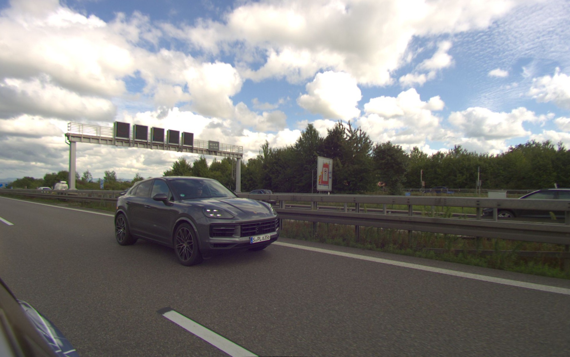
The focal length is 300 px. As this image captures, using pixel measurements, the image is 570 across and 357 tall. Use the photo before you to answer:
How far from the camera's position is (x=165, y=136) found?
112ft

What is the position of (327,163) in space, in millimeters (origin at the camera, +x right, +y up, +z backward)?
(5535, 1559, -34652)

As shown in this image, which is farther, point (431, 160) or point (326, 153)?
point (431, 160)

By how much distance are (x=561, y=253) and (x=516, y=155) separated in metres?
56.1

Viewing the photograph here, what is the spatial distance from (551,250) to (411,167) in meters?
26.6

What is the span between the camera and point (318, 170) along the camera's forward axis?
38108 mm

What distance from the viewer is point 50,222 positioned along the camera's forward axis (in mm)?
12178

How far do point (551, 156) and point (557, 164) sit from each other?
1534mm

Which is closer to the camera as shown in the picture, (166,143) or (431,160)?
(166,143)

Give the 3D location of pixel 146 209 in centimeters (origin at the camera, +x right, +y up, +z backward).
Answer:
(-320, -74, -705)

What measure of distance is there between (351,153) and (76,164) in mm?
28611

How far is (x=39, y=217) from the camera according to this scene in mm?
14395

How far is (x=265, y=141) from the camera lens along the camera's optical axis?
165 ft

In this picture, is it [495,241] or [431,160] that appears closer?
[495,241]

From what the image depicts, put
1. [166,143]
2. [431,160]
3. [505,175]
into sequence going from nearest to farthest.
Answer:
[166,143] → [505,175] → [431,160]

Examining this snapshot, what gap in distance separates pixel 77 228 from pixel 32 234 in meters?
1.32

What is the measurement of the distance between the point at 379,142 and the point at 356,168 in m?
4.25

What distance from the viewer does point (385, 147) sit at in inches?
1220

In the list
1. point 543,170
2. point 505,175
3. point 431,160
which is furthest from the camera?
point 431,160

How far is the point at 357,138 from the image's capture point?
3653 cm

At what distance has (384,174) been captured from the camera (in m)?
32.3

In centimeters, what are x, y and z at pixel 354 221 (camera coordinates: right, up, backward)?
(183, -107, -735)

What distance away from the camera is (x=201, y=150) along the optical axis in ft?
126
